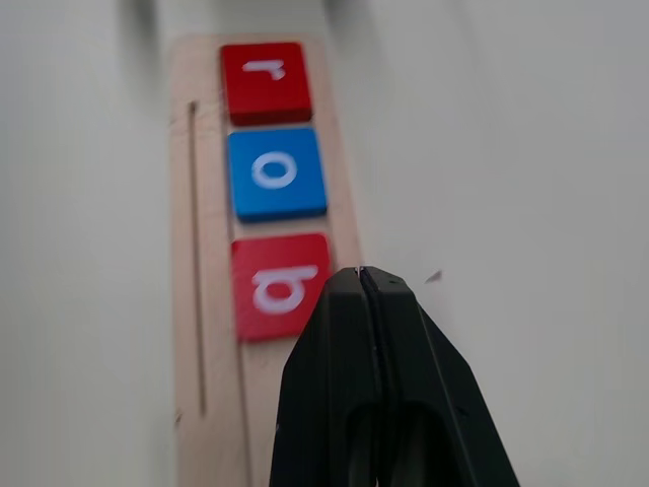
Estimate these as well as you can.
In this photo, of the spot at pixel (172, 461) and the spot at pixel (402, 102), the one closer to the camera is the spot at pixel (172, 461).
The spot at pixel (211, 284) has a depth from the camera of 118 millimetres.
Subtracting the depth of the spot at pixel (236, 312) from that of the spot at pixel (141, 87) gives 31 millimetres.
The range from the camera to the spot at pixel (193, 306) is 116 millimetres.
